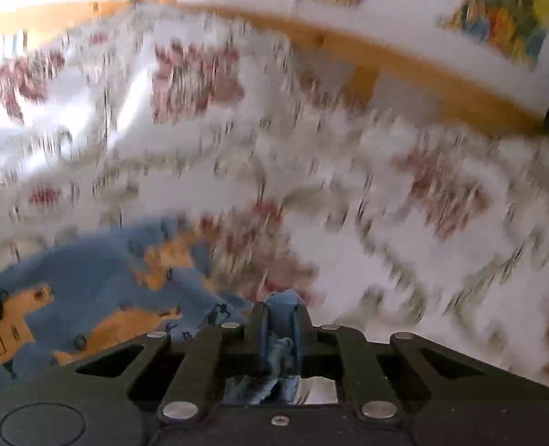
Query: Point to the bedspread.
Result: [322, 199]
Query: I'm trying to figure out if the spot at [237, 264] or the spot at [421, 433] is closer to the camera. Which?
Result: the spot at [421, 433]
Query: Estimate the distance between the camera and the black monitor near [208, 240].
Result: can't see any black monitor
